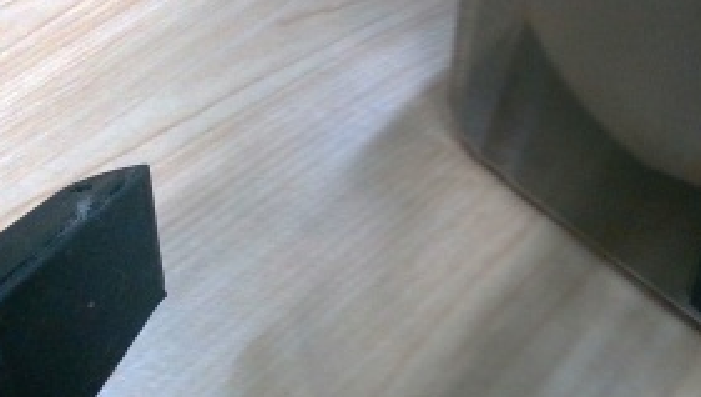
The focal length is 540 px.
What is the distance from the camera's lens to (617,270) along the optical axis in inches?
5.35

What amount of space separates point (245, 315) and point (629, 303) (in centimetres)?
9.4

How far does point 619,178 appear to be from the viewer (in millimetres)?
110

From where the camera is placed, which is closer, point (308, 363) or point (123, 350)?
point (123, 350)

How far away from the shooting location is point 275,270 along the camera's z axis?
13.6 cm

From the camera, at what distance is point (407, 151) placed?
151 millimetres

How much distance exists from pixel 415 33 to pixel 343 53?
0.081 feet

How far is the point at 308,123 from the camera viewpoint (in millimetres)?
155

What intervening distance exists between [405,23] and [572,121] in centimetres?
8.3

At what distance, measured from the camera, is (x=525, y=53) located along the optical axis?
0.098 m

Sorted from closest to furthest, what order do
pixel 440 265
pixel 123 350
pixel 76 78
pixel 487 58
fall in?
pixel 123 350 < pixel 487 58 < pixel 440 265 < pixel 76 78

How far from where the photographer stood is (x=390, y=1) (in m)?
0.177

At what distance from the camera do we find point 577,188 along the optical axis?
129 mm

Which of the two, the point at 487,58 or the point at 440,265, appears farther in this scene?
the point at 440,265

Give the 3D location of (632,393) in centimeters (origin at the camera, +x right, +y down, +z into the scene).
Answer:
(6.5, 4.5, 12.3)

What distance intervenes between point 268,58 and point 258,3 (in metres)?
0.024

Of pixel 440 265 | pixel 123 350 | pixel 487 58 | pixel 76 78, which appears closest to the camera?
pixel 123 350

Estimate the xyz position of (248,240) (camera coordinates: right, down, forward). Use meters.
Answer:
(-0.026, 0.011, 0.139)

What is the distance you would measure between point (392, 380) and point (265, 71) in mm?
95

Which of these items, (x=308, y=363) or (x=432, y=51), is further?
(x=432, y=51)

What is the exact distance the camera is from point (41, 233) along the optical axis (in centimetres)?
6.9

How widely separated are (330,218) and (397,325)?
0.032 meters

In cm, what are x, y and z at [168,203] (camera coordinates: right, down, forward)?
(-4.7, 0.1, 14.3)
